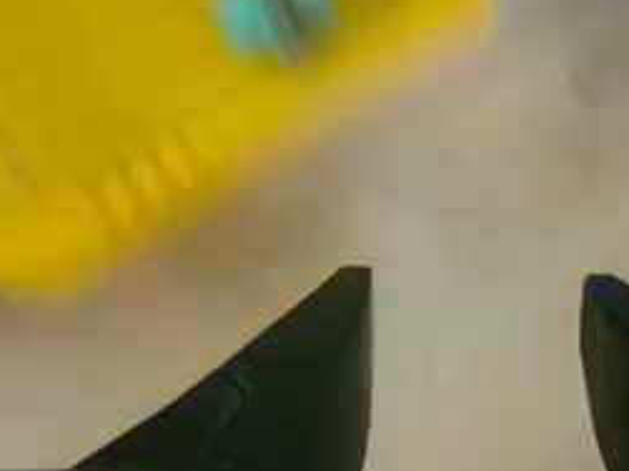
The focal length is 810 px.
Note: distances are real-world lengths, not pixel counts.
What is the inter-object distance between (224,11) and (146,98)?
0.098 feet

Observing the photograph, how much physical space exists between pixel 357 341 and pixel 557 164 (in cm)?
16.4

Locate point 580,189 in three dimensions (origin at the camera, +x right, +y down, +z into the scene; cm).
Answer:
(8.0, -1.4, 23.6)

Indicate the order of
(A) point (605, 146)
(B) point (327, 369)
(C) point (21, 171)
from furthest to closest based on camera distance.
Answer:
(A) point (605, 146), (C) point (21, 171), (B) point (327, 369)

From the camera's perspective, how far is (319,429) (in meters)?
0.074

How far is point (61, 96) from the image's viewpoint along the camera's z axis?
0.680 feet

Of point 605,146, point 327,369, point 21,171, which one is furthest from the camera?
point 605,146

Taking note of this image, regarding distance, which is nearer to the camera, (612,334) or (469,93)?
(612,334)

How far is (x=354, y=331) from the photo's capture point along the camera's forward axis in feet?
0.291

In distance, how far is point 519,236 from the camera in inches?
9.19

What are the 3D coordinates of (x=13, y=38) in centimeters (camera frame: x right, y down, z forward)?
(-7.3, -4.9, 20.5)

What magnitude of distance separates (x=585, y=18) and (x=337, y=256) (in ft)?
0.341

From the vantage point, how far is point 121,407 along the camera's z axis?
0.217 meters

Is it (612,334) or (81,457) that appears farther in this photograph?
(81,457)

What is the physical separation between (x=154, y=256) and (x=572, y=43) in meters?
0.135

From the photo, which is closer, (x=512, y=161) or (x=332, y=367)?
(x=332, y=367)

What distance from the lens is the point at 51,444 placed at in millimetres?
214

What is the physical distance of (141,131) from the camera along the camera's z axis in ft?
0.689

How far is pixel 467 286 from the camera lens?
9.10 inches

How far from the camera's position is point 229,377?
3.06 inches

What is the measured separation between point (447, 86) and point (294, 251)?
2.52 inches

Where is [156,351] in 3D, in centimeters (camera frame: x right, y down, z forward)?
(-4.0, 3.0, 21.8)
